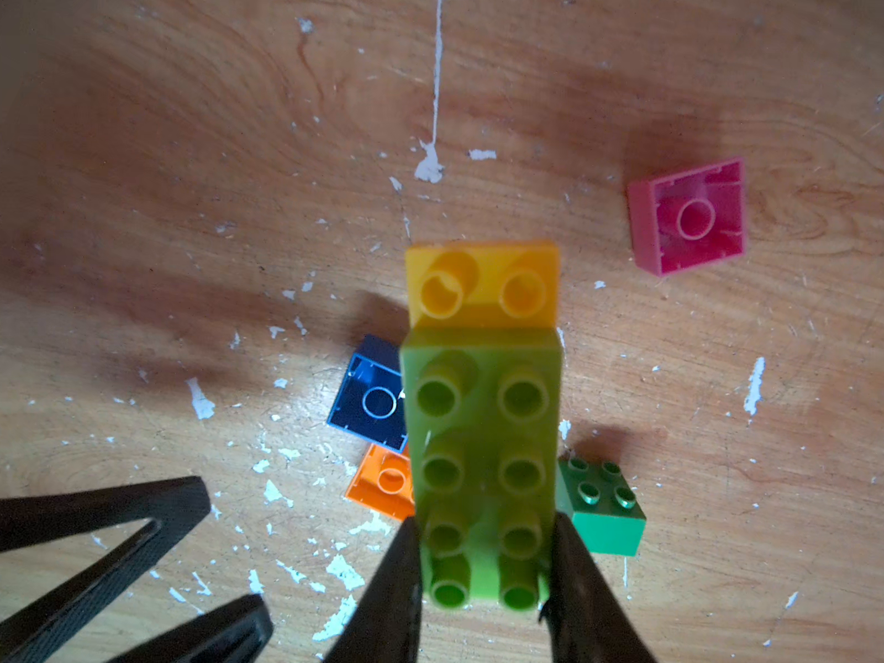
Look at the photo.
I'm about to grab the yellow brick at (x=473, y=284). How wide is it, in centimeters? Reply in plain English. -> From the image, the width of the yellow brick at (x=473, y=284) is estimated at 1.5 centimeters.
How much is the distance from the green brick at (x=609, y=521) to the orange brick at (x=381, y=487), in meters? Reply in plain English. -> Measured in 3D, the distance from the green brick at (x=609, y=521) to the orange brick at (x=381, y=487) is 0.101 meters.
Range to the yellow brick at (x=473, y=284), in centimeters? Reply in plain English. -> The camera is separated from the yellow brick at (x=473, y=284) by 7.3 centimeters.
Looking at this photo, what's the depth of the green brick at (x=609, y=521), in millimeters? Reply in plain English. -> The green brick at (x=609, y=521) has a depth from the camera of 156 millimeters.
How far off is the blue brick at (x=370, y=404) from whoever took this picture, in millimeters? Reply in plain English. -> The blue brick at (x=370, y=404) is at a depth of 149 millimeters.
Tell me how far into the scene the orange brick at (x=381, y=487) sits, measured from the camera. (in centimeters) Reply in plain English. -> The orange brick at (x=381, y=487) appears at a camera distance of 16.9 centimeters.
